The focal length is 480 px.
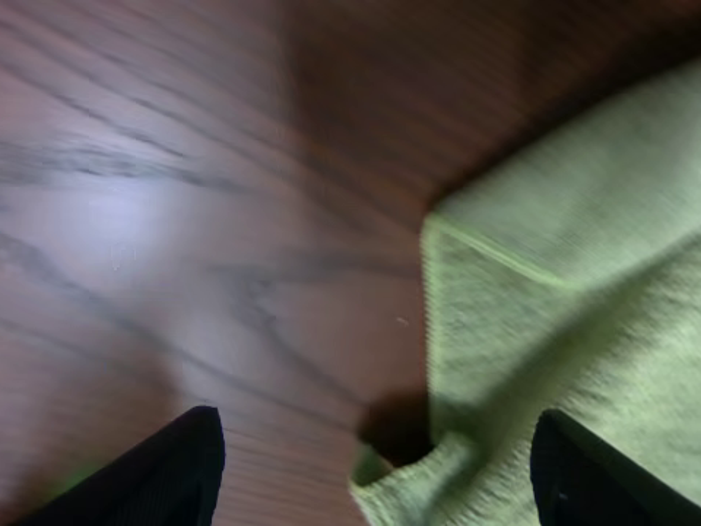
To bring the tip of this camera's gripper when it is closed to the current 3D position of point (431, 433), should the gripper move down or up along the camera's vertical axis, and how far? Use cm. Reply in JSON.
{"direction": "down", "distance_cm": 4.3}

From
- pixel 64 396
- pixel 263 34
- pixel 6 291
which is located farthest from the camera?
pixel 64 396

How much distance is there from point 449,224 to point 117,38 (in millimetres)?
115

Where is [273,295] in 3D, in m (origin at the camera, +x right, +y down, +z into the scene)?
(-0.027, 0.012, 0.172)

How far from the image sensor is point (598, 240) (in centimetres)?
15.1

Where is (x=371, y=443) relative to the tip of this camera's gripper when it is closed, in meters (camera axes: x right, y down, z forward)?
(0.006, 0.047, 0.116)

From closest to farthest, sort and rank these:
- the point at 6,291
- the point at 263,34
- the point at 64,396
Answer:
1. the point at 263,34
2. the point at 6,291
3. the point at 64,396

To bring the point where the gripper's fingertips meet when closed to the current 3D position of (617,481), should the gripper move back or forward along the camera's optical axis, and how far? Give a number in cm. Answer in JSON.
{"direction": "back", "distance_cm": 3.3}

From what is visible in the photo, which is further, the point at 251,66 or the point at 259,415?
the point at 259,415

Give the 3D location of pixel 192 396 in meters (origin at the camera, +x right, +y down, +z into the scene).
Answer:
(-0.062, 0.052, 0.187)

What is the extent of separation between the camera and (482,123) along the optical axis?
15.4 centimetres

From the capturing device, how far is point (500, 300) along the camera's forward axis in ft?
0.609

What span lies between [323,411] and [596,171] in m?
0.138

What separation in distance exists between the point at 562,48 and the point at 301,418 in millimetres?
168

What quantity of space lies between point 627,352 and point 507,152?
9.3 centimetres

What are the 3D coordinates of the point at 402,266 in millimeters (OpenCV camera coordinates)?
(19, 1, 174)

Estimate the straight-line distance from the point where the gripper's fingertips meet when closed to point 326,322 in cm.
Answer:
8.7

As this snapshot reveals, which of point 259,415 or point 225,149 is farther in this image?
point 259,415

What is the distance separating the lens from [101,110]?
139mm

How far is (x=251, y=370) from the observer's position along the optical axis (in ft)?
0.608

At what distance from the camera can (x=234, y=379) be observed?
18.6 cm

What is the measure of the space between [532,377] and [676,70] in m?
0.125

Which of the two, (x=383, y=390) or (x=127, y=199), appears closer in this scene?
(x=127, y=199)

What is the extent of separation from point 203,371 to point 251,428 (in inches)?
1.38

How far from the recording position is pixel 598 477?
0.067 m

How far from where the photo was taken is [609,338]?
18.1 centimetres

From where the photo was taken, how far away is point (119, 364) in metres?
0.177
